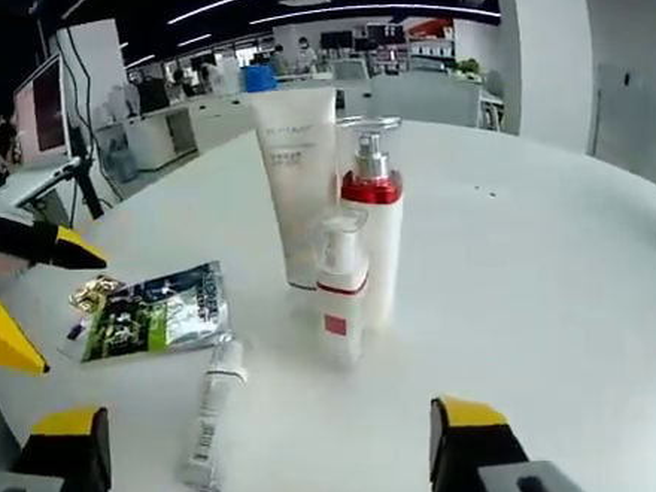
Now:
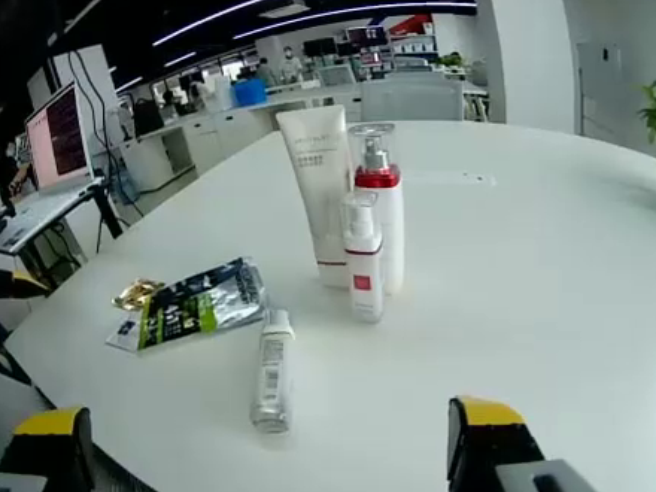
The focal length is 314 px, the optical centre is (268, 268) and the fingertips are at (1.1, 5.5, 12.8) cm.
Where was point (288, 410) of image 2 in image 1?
[221, 475]
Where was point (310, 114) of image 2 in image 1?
[291, 97]
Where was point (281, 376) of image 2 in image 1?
[217, 432]
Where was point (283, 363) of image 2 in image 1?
[224, 415]
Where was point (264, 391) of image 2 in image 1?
[195, 448]
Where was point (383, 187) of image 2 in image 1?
[378, 202]
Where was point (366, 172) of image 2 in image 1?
[357, 180]
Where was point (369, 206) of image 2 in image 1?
[353, 231]
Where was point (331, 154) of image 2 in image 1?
[313, 151]
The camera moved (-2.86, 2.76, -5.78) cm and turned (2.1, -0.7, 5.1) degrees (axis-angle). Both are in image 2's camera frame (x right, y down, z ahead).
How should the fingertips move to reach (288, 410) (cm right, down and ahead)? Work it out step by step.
Match in image 1: (221, 475)
Lens distortion: too large to triangulate
Depth by eye ≈ 20.7 cm
Right of the camera ≈ 1.4 cm
Down from the camera ≈ 10.2 cm
From the fingertips = (right, down, depth) - fingertips = (1.4, 10.2, 20.7) - (1.1, 5.5, 12.8) = (0.3, 4.7, 7.9) cm
Is that point where the fingertips would close? no
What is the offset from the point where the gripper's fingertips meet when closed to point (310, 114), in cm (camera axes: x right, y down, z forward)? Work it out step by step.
Match in image 1: (291, 97)
Lens distortion: too large to triangulate
Depth by eye ≈ 24.2 cm
Right of the camera ≈ 3.6 cm
Down from the camera ≈ -13.1 cm
From the fingertips = (right, down, depth) - fingertips = (3.6, -13.1, 24.2) - (1.1, 5.5, 12.8) = (2.5, -18.6, 11.4) cm
Is that point where the fingertips would close? no
